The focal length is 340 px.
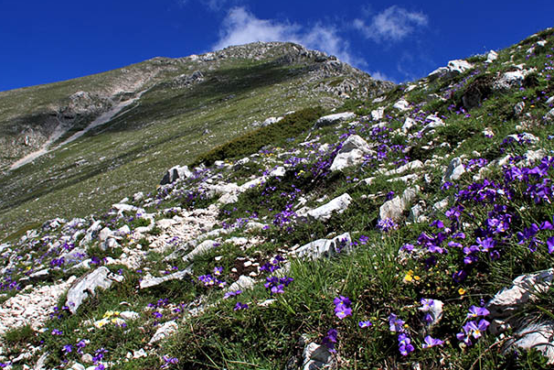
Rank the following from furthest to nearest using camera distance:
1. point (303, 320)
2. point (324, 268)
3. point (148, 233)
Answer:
point (148, 233), point (324, 268), point (303, 320)

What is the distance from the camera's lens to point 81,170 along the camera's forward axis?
4653 cm

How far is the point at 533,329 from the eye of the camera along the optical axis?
2.42m

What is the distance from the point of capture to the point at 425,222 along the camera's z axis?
4.57 m

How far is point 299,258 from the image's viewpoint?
457 cm

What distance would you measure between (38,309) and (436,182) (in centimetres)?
914

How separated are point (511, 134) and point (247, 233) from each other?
625cm

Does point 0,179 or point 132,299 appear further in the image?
point 0,179

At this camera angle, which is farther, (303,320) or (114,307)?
(114,307)

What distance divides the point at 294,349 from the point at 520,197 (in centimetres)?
279

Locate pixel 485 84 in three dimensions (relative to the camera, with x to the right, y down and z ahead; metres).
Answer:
(6.80, -3.26, 11.04)

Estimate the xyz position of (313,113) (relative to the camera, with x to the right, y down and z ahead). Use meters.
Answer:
(2.70, -5.33, 25.39)

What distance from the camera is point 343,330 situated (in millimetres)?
3093

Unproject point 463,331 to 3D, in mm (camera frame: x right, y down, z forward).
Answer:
(1472, 1161, 2656)

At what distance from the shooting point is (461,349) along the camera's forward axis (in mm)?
2564

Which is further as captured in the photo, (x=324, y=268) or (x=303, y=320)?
(x=324, y=268)

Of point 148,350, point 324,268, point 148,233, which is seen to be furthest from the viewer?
point 148,233

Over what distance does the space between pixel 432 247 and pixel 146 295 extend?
586 centimetres

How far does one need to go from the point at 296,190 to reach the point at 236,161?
777 cm

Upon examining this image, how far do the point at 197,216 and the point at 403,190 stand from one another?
702 cm

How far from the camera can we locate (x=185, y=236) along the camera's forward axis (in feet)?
32.9

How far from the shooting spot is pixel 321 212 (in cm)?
741

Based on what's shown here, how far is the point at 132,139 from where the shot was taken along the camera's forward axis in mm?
60453
